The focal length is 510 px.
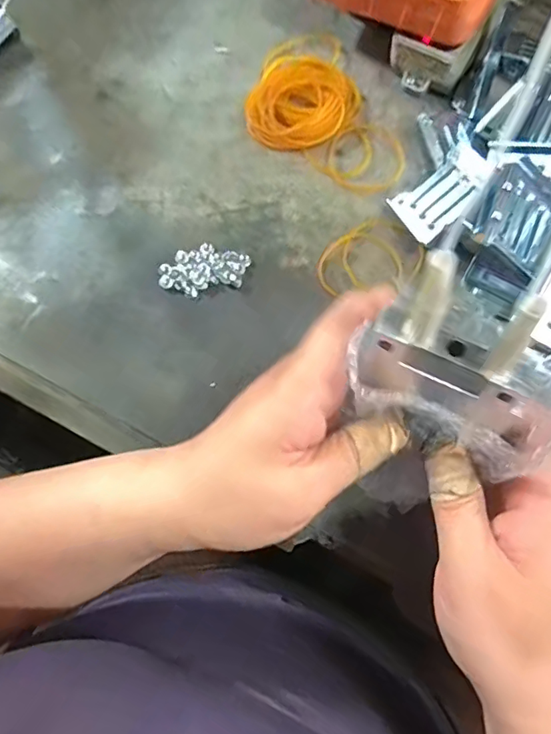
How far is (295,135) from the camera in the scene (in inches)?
14.78

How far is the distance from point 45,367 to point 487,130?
335mm

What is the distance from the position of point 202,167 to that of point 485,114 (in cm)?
20.0

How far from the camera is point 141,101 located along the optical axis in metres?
0.406

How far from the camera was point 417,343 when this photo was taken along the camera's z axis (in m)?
0.170

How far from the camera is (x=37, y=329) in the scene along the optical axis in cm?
34.9

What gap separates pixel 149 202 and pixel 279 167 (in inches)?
3.67

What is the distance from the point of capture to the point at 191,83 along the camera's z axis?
40.8 centimetres

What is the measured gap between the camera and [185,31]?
0.425 m

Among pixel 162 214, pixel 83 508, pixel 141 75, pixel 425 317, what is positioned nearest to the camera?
pixel 425 317

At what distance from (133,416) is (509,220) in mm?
254

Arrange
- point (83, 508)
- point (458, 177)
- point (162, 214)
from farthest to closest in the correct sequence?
point (162, 214) → point (458, 177) → point (83, 508)

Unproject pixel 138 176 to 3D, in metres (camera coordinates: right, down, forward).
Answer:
(-0.094, -0.130, 0.383)

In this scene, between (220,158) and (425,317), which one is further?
(220,158)

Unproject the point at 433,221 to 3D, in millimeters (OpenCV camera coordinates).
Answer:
(105, -95, 341)

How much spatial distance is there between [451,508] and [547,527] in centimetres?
3.6

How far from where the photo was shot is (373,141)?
375 mm

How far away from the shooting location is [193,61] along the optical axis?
0.414 metres

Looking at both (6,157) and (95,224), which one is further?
(6,157)

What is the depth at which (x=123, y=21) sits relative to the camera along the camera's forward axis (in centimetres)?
43.2

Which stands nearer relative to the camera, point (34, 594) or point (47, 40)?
point (34, 594)

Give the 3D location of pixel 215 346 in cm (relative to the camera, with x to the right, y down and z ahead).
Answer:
(-3.8, -1.2, 34.3)
